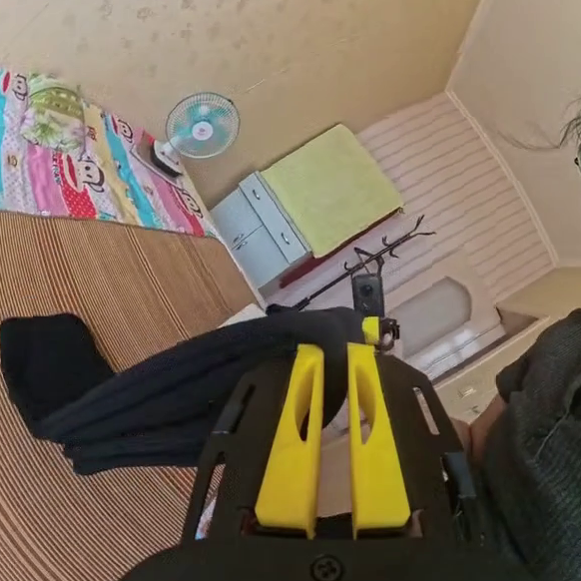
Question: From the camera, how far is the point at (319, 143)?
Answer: About 96.3 in.

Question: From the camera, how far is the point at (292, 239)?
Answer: About 93.6 in.

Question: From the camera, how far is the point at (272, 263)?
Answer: About 95.0 in.

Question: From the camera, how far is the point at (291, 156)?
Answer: About 97.5 in.

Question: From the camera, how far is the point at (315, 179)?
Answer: About 95.6 in.

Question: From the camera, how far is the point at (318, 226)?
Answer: About 94.4 in.

